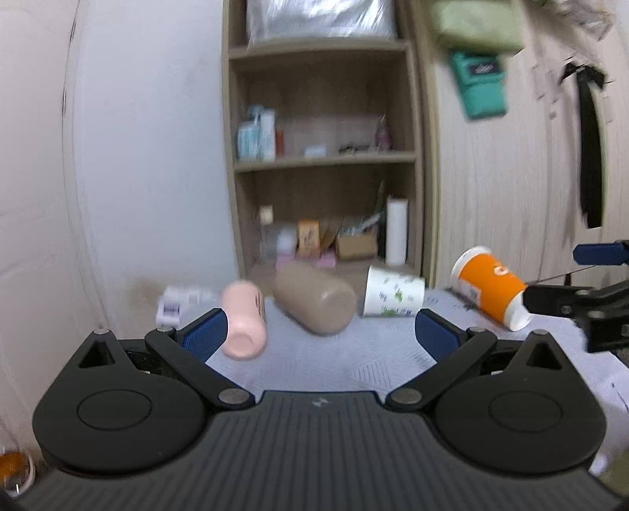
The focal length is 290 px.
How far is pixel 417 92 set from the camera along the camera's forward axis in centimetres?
64.2

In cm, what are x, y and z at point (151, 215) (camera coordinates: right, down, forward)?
(-68.6, -11.5, 106.8)

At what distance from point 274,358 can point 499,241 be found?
0.663 metres

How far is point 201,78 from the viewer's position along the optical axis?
3.051ft

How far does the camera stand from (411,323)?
0.377 m

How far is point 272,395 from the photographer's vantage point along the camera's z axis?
0.060 metres

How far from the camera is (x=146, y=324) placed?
1.212 meters

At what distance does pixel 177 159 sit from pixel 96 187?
1.456 feet

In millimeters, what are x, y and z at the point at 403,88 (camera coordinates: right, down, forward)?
(233, -424, 701)

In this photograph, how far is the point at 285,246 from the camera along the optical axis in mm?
924

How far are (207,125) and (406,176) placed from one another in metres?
0.737

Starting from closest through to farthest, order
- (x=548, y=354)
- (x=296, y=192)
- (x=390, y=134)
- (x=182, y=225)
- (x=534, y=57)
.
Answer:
1. (x=548, y=354)
2. (x=534, y=57)
3. (x=390, y=134)
4. (x=296, y=192)
5. (x=182, y=225)

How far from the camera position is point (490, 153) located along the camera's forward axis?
61.9cm

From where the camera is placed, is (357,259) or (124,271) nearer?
(357,259)

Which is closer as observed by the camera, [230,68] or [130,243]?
[230,68]

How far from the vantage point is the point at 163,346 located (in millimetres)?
79

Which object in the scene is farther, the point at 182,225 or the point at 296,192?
the point at 182,225

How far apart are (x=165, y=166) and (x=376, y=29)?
0.895m

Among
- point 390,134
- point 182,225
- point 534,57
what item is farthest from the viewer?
point 182,225

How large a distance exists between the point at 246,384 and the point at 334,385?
0.298ft

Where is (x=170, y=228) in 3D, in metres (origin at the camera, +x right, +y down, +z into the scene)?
(-0.600, -0.059, 1.087)

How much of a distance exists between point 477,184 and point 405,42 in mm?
412

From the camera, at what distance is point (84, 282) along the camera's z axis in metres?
1.016
